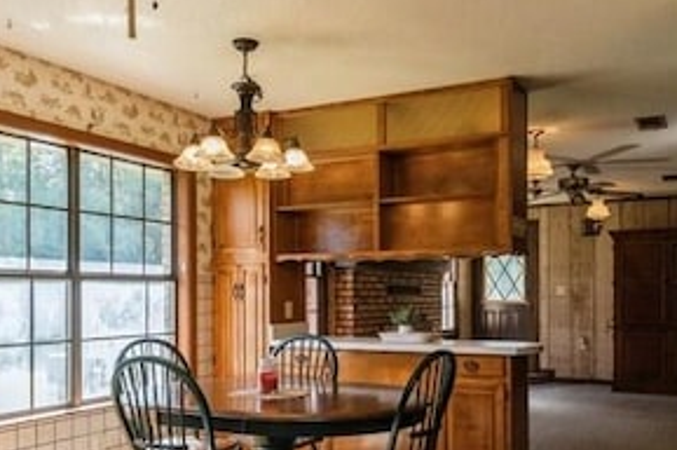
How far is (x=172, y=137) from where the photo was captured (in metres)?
4.80

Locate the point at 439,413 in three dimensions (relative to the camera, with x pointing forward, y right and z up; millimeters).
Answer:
(2983, 435, -814)

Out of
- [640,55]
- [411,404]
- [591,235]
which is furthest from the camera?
[591,235]

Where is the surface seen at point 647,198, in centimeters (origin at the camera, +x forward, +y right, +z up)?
(862, 378, 31)

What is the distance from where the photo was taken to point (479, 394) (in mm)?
3925

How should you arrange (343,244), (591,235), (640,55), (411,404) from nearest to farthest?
(411,404)
(640,55)
(343,244)
(591,235)

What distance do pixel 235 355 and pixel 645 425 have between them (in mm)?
3691

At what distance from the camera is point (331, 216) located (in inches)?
194

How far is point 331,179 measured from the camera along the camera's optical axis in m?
4.85

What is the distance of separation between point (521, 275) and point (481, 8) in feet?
21.1

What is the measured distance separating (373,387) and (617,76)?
2289 millimetres

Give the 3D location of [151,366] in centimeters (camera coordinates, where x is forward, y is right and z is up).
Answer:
(291, -76, -59)

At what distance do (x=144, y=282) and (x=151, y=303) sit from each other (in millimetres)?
156

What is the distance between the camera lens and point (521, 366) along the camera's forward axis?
13.3ft

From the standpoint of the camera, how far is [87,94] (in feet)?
13.7

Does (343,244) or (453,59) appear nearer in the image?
(453,59)

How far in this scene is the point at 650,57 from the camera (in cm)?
382

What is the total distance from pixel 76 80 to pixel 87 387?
5.65 ft

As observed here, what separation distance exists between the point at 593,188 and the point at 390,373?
3972 mm

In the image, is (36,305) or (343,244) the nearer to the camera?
(36,305)

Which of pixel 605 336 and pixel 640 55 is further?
pixel 605 336

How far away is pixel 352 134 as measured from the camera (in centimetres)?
474

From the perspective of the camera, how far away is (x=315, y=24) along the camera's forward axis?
11.2 feet
